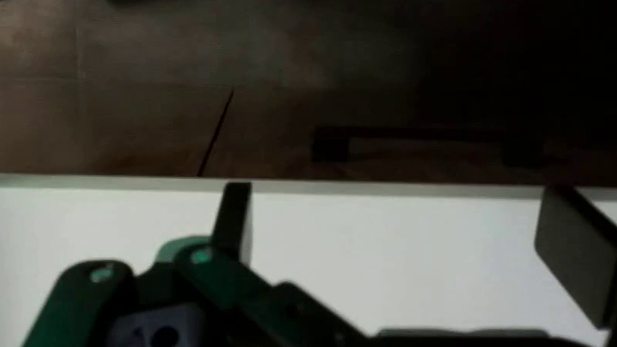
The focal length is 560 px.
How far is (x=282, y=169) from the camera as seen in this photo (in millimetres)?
508

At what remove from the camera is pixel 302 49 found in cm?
134.4

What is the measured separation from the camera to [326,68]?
1359 millimetres

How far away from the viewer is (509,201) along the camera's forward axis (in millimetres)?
436

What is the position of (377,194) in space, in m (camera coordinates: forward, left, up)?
(0.430, -0.052, -0.015)

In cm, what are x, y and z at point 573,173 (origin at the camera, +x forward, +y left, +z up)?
(57.4, -26.4, 0.1)

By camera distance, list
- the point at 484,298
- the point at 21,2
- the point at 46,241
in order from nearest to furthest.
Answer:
the point at 46,241 → the point at 484,298 → the point at 21,2

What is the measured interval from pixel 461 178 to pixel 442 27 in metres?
0.930

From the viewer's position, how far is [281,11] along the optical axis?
1318mm

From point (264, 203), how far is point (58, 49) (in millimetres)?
1095

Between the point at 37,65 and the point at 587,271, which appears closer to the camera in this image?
the point at 587,271

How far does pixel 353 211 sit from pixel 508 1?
109.7 centimetres

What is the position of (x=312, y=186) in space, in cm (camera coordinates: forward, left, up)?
(43.7, -0.3, -1.0)

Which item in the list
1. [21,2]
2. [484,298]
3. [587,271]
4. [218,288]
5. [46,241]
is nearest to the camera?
[218,288]

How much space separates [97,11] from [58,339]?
4.410 feet

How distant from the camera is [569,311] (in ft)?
1.491

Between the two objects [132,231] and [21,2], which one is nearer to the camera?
[132,231]

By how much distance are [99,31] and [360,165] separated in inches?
39.40

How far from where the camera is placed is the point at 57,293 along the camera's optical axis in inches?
4.08

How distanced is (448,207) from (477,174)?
0.339ft

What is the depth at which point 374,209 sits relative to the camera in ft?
1.408

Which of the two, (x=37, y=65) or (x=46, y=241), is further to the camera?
(x=37, y=65)

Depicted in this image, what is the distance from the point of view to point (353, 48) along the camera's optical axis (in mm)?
1349
